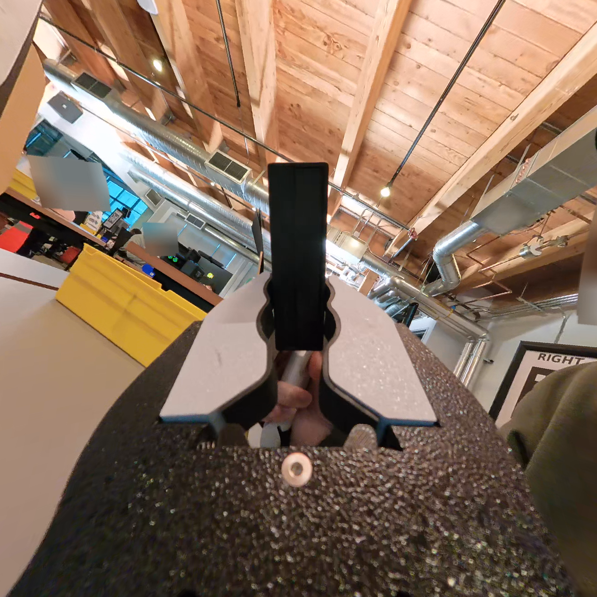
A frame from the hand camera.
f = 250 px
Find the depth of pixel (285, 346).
12.7 cm from the camera.
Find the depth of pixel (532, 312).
325.3 cm from the camera.
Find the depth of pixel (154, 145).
437.3 cm from the camera.
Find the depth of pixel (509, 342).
333.6 cm from the camera.
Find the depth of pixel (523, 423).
30.8 cm from the camera.
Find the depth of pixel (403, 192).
341.8 cm from the camera.
